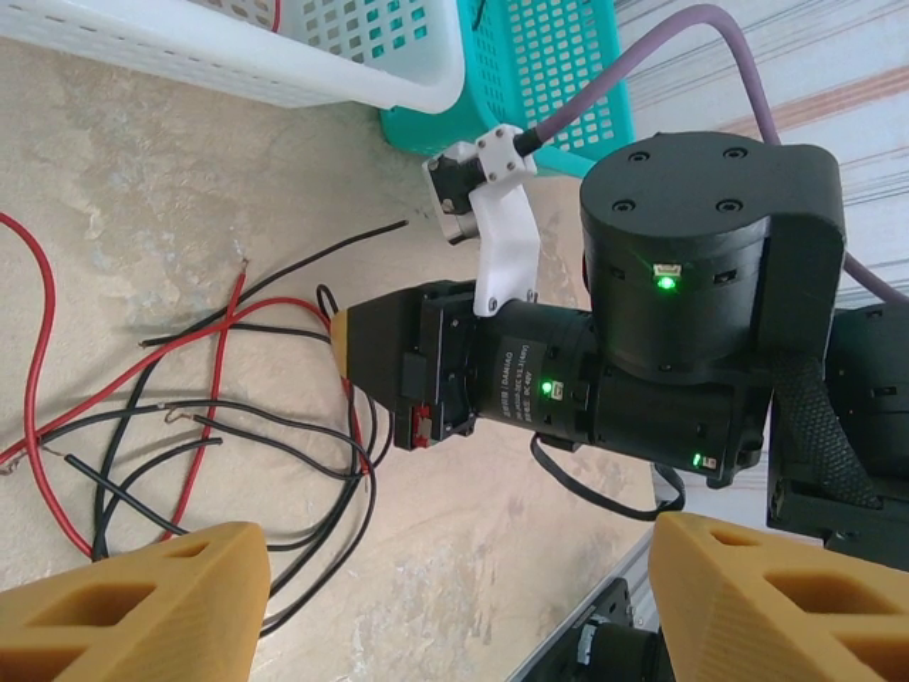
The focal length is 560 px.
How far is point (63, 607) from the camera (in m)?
0.068
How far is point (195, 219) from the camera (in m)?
0.284
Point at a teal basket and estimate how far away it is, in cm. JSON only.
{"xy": [534, 50], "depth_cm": 53.6}
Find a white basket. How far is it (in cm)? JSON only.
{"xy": [379, 53], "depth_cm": 31.8}
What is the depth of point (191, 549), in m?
0.081
